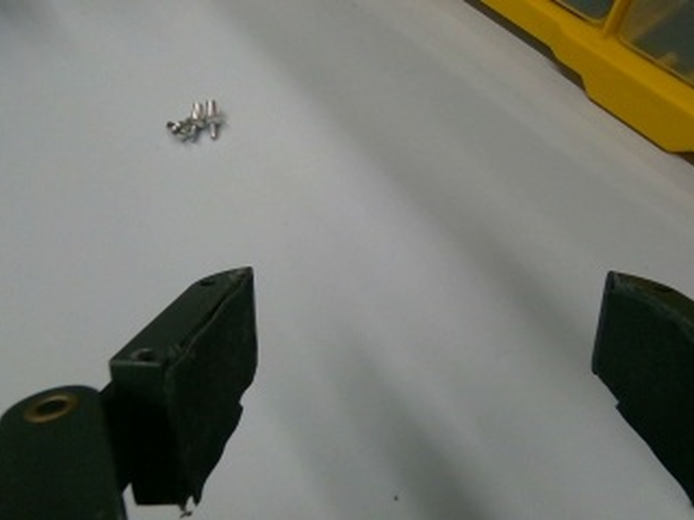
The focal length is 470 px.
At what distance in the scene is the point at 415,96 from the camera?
0.801 ft

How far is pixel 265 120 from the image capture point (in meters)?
0.243

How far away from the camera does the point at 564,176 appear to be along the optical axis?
211 mm

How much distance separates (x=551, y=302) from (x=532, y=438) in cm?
5.4

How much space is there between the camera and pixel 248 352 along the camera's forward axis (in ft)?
0.313

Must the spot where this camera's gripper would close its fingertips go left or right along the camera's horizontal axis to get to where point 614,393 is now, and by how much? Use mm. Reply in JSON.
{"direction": "right", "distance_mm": 36}

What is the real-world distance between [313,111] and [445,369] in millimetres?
148

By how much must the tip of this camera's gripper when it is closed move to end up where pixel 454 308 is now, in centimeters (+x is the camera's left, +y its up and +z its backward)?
(-2.6, -1.3, -7.1)

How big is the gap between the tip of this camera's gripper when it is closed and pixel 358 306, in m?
0.077

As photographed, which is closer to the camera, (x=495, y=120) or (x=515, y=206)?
(x=515, y=206)

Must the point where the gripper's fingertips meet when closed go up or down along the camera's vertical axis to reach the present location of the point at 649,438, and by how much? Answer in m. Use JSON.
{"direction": "down", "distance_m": 0.025}

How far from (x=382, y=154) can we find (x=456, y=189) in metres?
0.040

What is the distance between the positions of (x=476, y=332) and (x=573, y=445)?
1.97 inches

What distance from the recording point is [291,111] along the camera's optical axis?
24.5 centimetres

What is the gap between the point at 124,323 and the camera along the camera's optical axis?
0.191 m

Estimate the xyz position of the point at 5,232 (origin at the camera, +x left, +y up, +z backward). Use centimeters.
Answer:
(15.2, 1.2, -22.0)

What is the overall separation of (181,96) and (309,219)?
11.1 cm

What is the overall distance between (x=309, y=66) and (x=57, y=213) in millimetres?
146

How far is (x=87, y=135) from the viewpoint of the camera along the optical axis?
24.8 cm

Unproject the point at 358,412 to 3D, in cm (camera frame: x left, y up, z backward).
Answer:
(-0.5, -5.4, -16.6)

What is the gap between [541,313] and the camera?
17.8 centimetres

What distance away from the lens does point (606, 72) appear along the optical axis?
221mm

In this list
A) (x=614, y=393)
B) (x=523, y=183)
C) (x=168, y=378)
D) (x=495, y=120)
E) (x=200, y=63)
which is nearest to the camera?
(x=168, y=378)

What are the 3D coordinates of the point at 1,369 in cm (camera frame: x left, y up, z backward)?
(13.0, -4.1, -18.6)

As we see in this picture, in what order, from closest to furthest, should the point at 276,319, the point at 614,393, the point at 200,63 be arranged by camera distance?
the point at 614,393, the point at 276,319, the point at 200,63

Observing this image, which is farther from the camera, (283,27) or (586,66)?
(283,27)
